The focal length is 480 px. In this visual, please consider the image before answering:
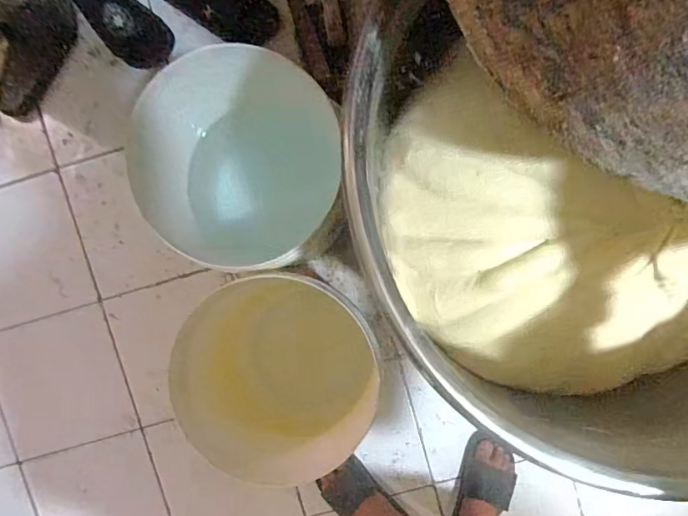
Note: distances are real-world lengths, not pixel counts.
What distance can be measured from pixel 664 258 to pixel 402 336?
1.003ft

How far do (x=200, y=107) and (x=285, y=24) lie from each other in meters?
0.39

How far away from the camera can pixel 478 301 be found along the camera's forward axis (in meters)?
0.52

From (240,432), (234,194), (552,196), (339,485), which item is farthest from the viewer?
(339,485)

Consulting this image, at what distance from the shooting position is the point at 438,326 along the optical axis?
1.753 feet

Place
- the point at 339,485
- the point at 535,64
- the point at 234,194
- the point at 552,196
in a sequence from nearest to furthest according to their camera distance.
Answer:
the point at 535,64
the point at 552,196
the point at 234,194
the point at 339,485

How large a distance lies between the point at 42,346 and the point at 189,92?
0.67 meters

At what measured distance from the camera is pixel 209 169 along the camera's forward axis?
0.85m

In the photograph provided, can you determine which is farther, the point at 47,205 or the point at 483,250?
the point at 47,205

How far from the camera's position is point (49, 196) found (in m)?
1.01

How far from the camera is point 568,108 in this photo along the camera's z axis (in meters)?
0.24

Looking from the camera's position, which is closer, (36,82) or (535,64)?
(535,64)

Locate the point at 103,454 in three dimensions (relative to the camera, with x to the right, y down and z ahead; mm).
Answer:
(-539, 447, 1054)

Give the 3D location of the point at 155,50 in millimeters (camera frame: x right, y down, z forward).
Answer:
(-370, -402, 1030)

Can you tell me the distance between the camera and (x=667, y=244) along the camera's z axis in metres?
0.45

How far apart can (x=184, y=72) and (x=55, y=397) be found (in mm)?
784

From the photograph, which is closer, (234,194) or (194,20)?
(234,194)

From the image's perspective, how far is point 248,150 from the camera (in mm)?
899

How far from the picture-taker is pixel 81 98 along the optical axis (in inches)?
39.53

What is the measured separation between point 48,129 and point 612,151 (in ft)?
3.50

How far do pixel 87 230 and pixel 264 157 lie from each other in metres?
0.41

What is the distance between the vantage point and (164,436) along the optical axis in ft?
3.41

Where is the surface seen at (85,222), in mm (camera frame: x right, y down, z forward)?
(-525, -65, 1021)
